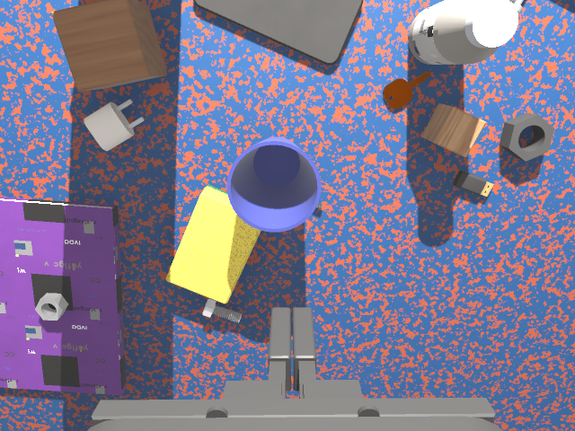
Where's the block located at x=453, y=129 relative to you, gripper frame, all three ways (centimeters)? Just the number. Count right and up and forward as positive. (14, 3, 26)
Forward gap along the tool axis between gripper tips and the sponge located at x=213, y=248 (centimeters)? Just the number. 27
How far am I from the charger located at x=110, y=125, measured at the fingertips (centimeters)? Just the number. 33
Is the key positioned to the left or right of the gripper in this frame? right
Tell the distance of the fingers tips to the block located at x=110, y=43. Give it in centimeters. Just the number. 30
